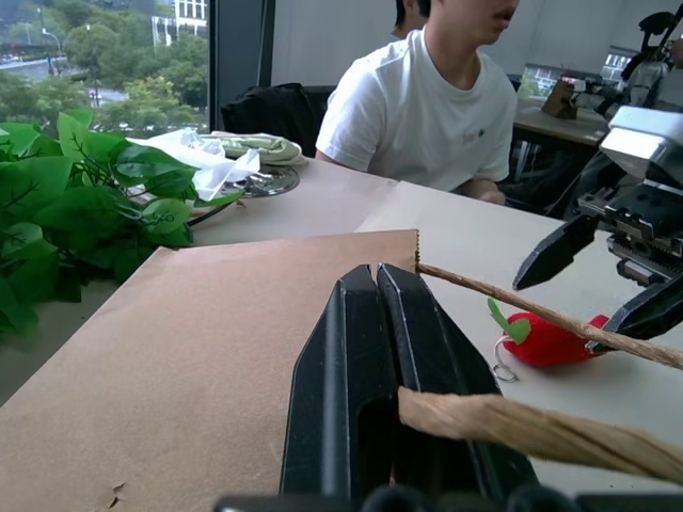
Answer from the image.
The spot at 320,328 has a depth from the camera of 7.1 centimeters.
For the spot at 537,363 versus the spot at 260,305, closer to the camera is the spot at 260,305.
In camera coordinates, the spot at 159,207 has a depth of 38.3 centimeters.
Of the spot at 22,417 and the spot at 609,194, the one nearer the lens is the spot at 22,417.
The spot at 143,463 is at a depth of 10.8 centimeters.
